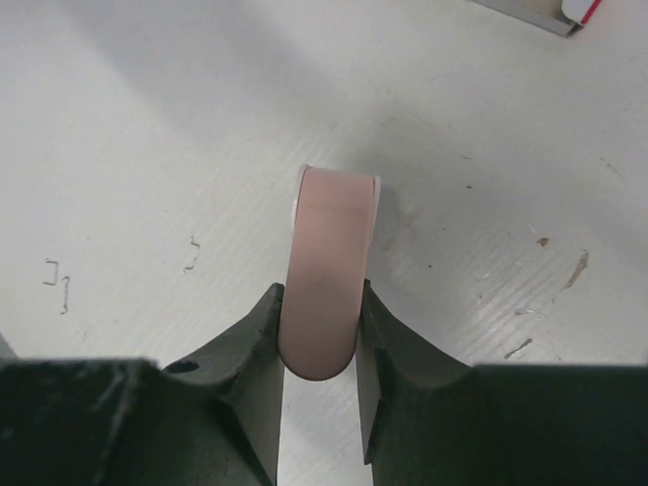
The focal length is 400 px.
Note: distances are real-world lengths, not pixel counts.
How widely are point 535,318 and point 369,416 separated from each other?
0.318ft

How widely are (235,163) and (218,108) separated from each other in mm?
28

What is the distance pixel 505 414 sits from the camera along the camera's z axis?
0.032 m

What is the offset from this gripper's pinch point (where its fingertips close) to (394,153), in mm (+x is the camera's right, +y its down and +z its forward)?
(30, -57, 17)

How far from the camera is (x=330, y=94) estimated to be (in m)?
0.173

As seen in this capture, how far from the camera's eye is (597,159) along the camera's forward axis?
14.7cm

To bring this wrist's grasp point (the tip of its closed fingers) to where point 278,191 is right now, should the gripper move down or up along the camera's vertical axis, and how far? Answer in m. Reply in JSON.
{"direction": "up", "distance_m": 0.042}

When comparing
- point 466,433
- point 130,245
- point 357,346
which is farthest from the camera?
point 130,245

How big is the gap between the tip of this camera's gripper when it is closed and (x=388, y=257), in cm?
3.6

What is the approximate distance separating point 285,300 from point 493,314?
9.2 cm

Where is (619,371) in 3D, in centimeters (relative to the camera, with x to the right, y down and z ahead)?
(2.5, 1.1, 3.4)

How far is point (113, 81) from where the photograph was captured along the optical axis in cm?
20.1

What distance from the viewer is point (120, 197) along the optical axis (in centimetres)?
20.1

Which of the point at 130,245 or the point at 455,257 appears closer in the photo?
the point at 455,257

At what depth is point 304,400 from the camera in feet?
0.584

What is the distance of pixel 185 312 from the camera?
193mm

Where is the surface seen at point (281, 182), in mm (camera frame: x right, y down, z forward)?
(-20, -29, 179)

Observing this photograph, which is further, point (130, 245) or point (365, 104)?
point (130, 245)

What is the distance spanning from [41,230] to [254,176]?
130 mm

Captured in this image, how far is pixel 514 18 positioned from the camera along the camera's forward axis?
15.4cm

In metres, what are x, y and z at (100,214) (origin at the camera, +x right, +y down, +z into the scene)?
(-0.118, -0.017, 0.204)

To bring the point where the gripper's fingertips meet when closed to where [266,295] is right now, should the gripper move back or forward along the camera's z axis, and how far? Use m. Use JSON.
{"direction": "back", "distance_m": 0.018}

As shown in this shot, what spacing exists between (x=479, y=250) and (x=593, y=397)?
0.133 m

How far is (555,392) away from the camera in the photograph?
0.107 feet

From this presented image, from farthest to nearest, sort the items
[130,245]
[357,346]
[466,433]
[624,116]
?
[130,245] → [624,116] → [357,346] → [466,433]

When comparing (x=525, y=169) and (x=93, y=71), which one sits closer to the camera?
(x=525, y=169)

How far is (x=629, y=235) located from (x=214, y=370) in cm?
15.5
